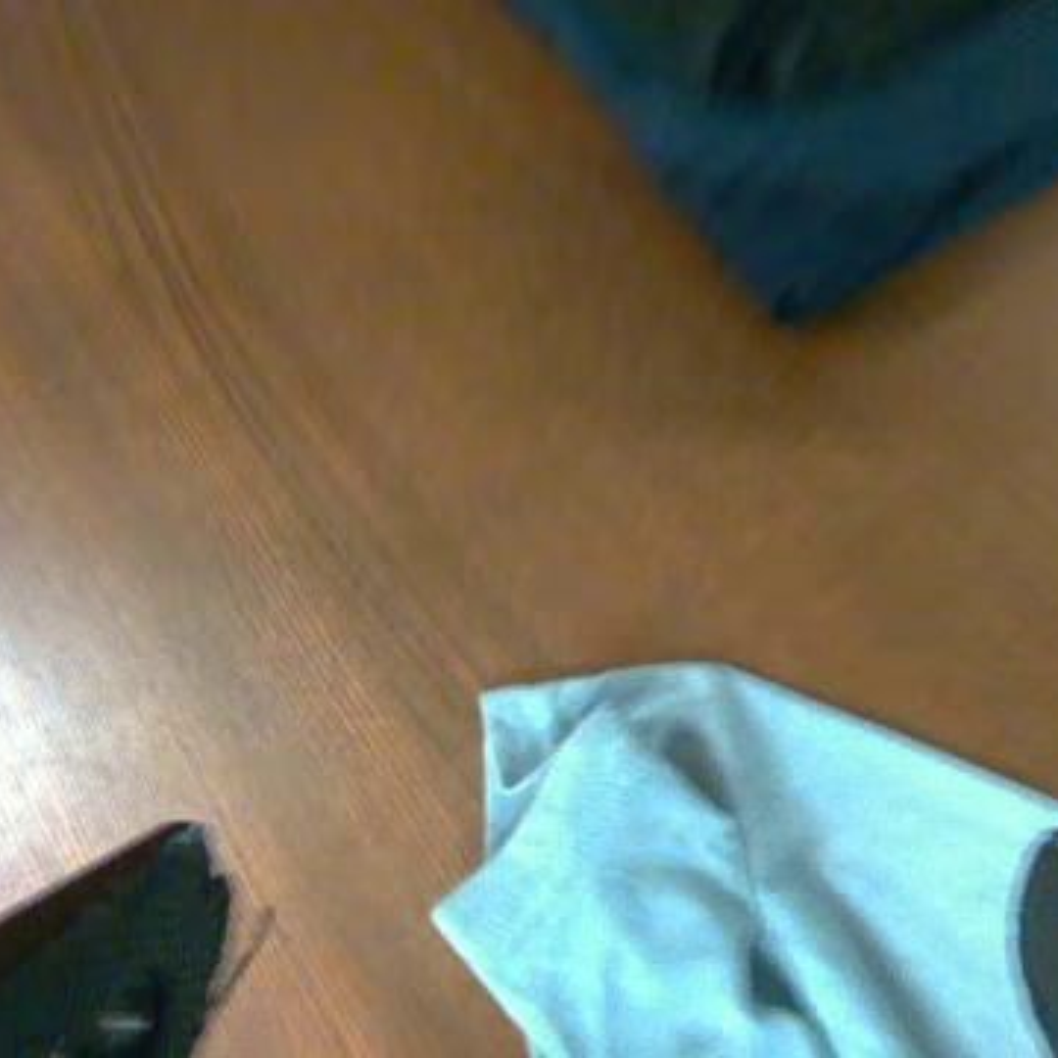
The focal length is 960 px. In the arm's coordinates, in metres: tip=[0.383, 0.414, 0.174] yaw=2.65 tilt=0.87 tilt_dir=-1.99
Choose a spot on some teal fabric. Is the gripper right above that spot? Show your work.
Teal fabric: at (742, 891)
Where the gripper would land: (677, 934)
Gap right in the image ~ 0.017 m
Gap up in the image ~ 0.010 m
Image right, in the arm's axes = (cos(yaw), sin(yaw)) = (cos(2.65), sin(2.65)) = (-0.882, 0.472)
Image up, in the arm's axes = (-sin(yaw), cos(yaw)) = (-0.472, -0.882)
Move = gap right * image right + gap up * image up = 0.017 * (-0.882, 0.472) + 0.010 * (-0.472, -0.882) = (-0.020, -0.001) m
New position = tip + move = (0.383, 0.414) + (-0.020, -0.001) = (0.363, 0.413) m
Distance to move = sqrt((-0.020)**2 + (-0.001)**2) = 0.02002 m
Lined up (within 0.02 m)? 0.02002 >= 0.02, so no
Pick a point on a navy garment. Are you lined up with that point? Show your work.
Navy garment: at (827, 180)
Where the gripper would land: (677, 934)
Gap right in the image ~ 0.054 m
Gap up in the image ~ 0.225 m
Image right, in the arm's axes = (cos(yaw), sin(yaw)) = (cos(2.65), sin(2.65)) = (-0.882, 0.472)
Image up, in the arm's axes = (-sin(yaw), cos(yaw)) = (-0.472, -0.882)
Move = gap right * image right + gap up * image up = 0.054 * (-0.882, 0.472) + 0.225 * (-0.472, -0.882) = (-0.154, -0.173) m
New position = tip + move = (0.383, 0.414) + (-0.154, -0.173) = (0.229, 0.241) m
Distance to move = sqrt((-0.154)**2 + (-0.173)**2) = 0.232 m
Lined up (within 0.02 m)? 0.232 >= 0.02, so no
